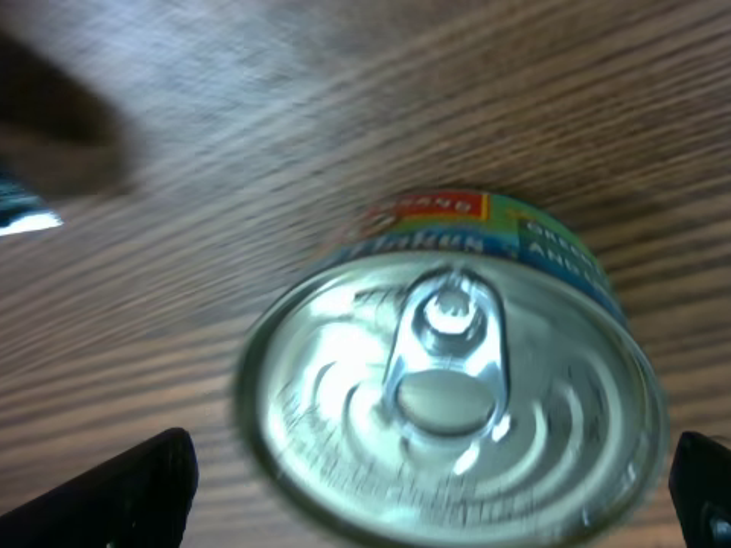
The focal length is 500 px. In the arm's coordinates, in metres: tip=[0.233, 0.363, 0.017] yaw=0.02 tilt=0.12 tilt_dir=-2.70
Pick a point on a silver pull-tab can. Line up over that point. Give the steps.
Silver pull-tab can: pixel (450, 402)
Where the gripper would land: (432, 453)
Offset right in the picture: about 0.003 m
Offset up in the picture: about 0.017 m
Picture right, in the arm's axes = (cos(yaw), sin(yaw)) = (cos(0.02), sin(0.02)) = (1.000, 0.020)
Picture up, in the arm's axes = (-sin(yaw), cos(yaw)) = (-0.020, 1.000)
Move = offset right * picture right + offset up * picture up = 0.003 * (1.000, 0.020) + 0.017 * (-0.020, 1.000) = (0.003, 0.017) m
Goal = tip + move = (0.233, 0.363) + (0.003, 0.017) = (0.236, 0.380) m
Distance to move = sqrt(0.003^2 + 0.017^2) = 0.017 m
Lined up already (within 0.02 m)? 0.017 < 0.02, so yes
